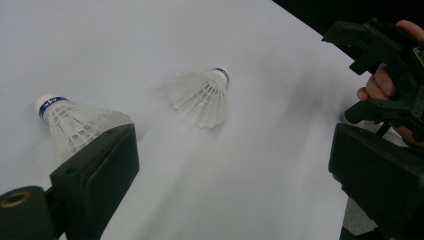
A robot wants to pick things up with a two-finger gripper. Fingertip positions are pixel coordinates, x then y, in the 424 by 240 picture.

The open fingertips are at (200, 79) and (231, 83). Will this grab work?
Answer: Yes

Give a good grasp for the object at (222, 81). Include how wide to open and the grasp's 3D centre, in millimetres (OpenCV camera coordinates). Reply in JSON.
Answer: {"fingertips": [[201, 102], [226, 69]], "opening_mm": 68, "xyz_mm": [4, -43, 265]}

